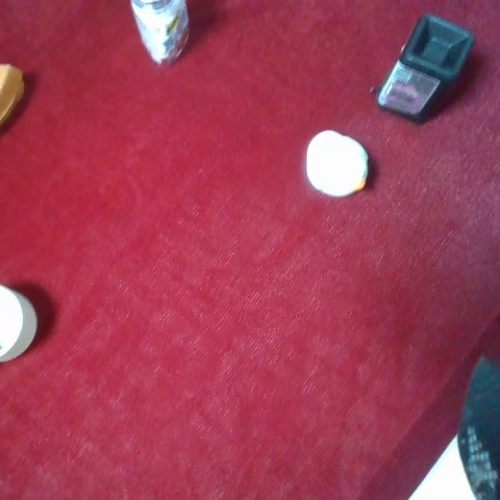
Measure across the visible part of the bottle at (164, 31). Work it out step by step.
True size ≈ 3.9 cm
Opposite edges: (140, 31), (188, 31)
Apparent size = 188 - 140 = 48 px
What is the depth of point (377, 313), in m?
0.473
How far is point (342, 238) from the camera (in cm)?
48.5
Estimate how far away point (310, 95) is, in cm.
50.7
